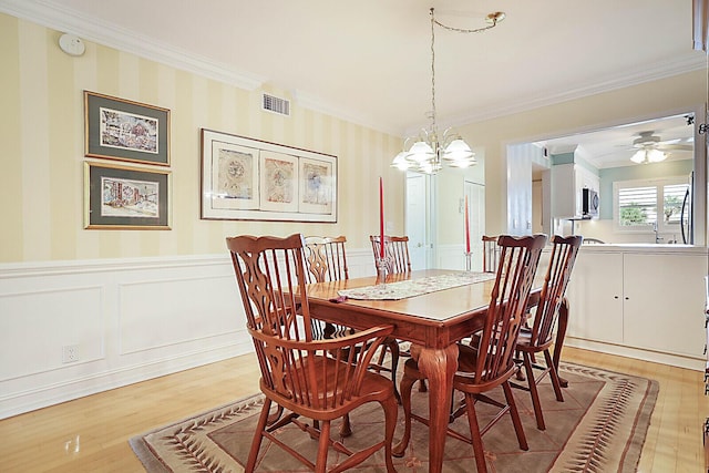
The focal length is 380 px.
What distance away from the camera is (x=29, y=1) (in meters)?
2.26

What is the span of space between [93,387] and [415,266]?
4010mm

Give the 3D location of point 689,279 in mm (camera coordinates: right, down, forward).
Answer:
(2671, 344, 3025)

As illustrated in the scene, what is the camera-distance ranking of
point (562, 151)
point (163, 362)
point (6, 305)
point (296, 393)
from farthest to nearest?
point (562, 151) > point (163, 362) > point (6, 305) > point (296, 393)

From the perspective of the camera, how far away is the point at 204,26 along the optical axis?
257 centimetres

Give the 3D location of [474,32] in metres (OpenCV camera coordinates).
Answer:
(0.84, -1.42, 2.64)

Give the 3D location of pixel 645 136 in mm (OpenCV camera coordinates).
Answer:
(3199, -1097, 4176)

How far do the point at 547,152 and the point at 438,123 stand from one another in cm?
154

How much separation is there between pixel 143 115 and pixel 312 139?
164cm

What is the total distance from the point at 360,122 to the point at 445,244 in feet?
7.73

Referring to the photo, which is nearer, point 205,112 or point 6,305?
point 6,305

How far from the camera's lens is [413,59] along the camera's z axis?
3064 millimetres

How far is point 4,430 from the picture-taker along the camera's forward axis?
2.06 metres

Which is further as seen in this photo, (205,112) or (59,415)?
(205,112)

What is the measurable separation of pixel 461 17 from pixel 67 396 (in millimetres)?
3512

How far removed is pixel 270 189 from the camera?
3.57 m

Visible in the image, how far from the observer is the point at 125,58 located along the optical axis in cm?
269

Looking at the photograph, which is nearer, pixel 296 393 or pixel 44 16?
pixel 296 393

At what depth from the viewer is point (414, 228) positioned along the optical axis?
18.4 ft

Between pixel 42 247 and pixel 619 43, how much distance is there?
4.18 m

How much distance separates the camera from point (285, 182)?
12.1 ft

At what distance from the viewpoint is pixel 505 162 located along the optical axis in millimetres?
4133

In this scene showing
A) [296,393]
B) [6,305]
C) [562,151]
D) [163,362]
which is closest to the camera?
[296,393]
